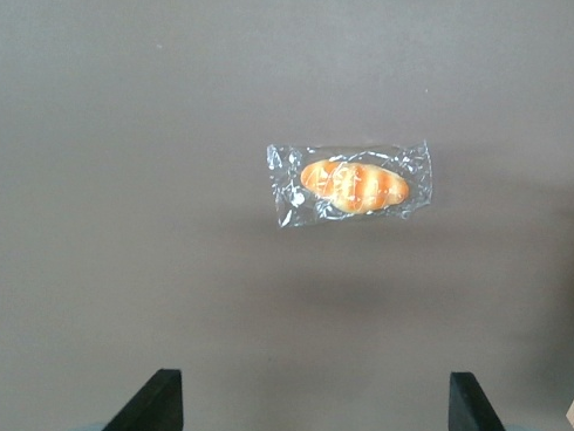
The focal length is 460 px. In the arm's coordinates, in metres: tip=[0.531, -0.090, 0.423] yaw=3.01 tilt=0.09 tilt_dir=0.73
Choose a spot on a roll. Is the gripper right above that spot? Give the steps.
Roll: pixel (353, 185)
Spot straight below the gripper: (352, 177)
Offset right in the image ~ 0.000 m
Offset up in the image ~ -0.009 m
Image right, in the arm's axes = (cos(yaw), sin(yaw)) = (cos(3.01), sin(3.01)) = (-0.991, 0.131)
Image up, in the arm's axes = (-sin(yaw), cos(yaw)) = (-0.131, -0.991)
Move = offset right * image right + offset up * image up = 0.000 * (-0.991, 0.131) + (-0.009) * (-0.131, -0.991) = (0.001, 0.009) m
Target = tip + move = (0.531, -0.090) + (0.001, 0.009) = (0.532, -0.081) m
Distance to move = sqrt(0.001**2 + 0.009**2) = 0.009 m
Lined up (within 0.02 m)? 0.009 < 0.02, so yes
